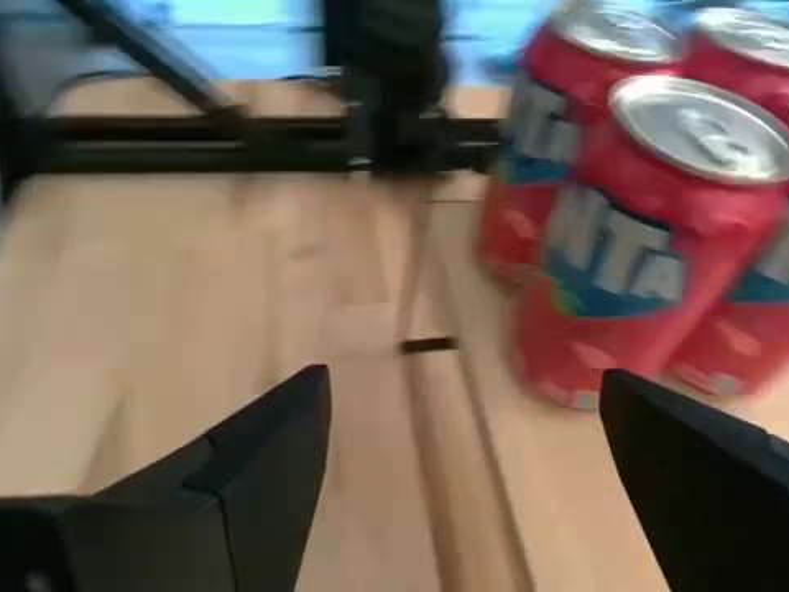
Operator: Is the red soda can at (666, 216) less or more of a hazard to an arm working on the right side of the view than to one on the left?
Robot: more
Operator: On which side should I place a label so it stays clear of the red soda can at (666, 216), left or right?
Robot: left
